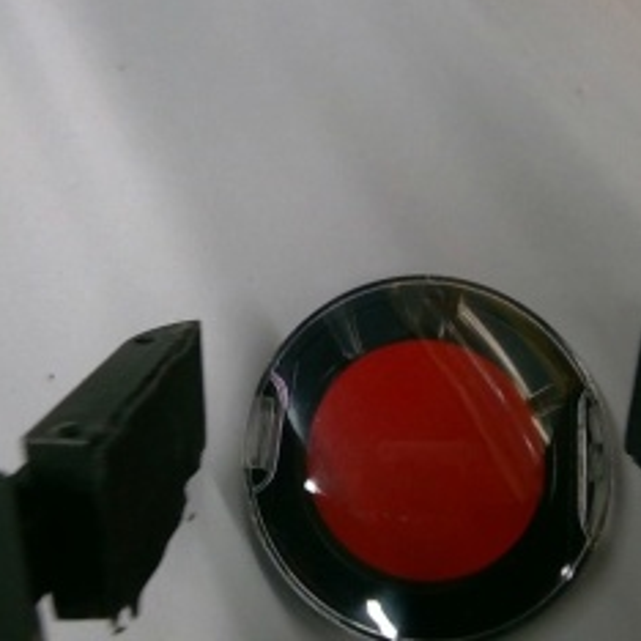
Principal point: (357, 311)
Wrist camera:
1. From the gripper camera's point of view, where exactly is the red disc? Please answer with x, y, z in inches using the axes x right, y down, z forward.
[0.5, 1.0, 4.0]
